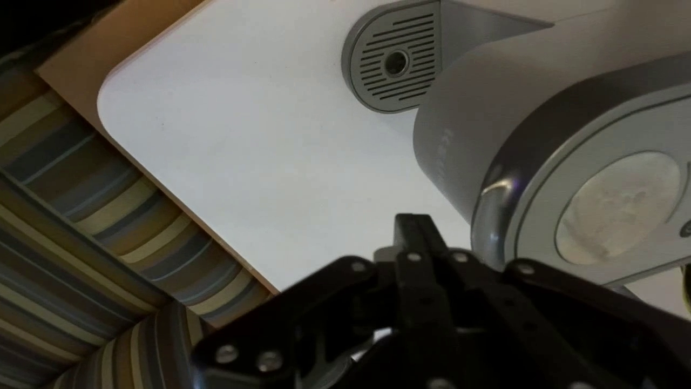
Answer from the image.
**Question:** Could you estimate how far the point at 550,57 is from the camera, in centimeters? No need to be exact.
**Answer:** Roughly 20 cm from the viewpoint.

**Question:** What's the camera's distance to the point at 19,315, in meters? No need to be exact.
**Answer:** That's 0.79 m.

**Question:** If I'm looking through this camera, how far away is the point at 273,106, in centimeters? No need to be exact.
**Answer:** 44 cm, roughly.

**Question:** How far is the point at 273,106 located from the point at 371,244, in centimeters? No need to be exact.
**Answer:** 26 cm

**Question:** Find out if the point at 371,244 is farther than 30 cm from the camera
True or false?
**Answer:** true

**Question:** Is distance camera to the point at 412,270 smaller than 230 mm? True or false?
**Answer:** true

